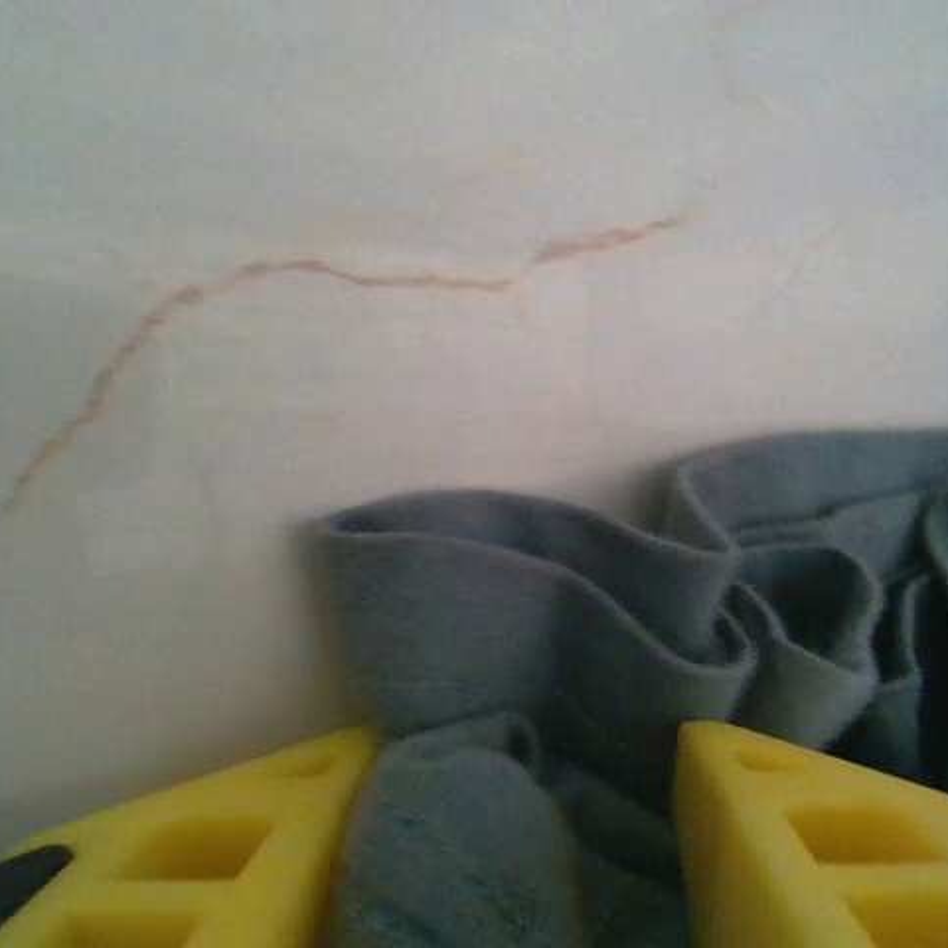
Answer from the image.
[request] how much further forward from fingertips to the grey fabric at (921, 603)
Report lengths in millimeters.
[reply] approximately 40 mm
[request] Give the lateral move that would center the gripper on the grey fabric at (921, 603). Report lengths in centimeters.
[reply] right 6.6 cm
